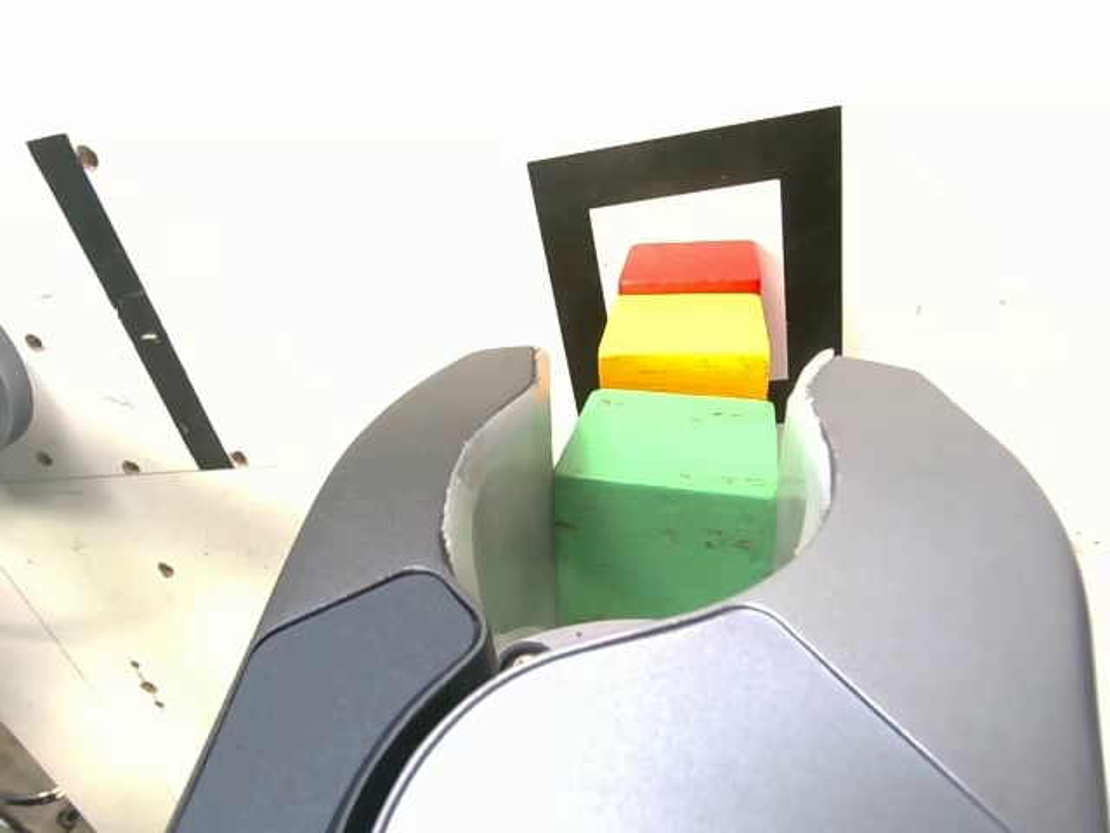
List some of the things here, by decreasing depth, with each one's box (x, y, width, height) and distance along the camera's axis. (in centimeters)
- red wooden block: [619, 241, 142, 54]; 20.4 cm
- yellow wooden block: [598, 293, 172, 106]; 16.3 cm

